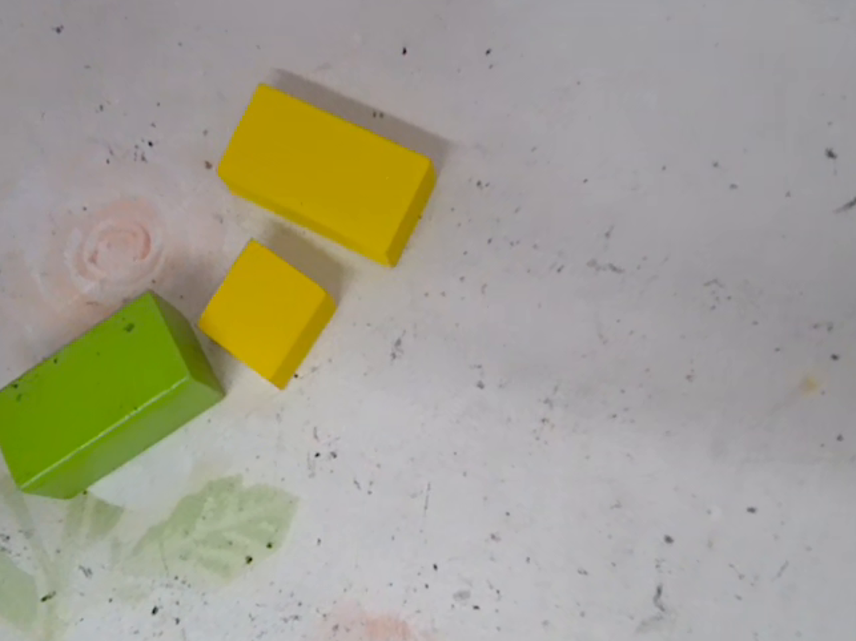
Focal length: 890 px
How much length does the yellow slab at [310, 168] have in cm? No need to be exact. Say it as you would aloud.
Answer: Six centimetres
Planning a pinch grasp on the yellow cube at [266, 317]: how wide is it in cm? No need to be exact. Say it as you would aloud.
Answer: Three centimetres
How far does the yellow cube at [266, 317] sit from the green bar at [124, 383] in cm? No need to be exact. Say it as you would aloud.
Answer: Five centimetres
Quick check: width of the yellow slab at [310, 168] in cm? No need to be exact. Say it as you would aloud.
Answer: Three centimetres
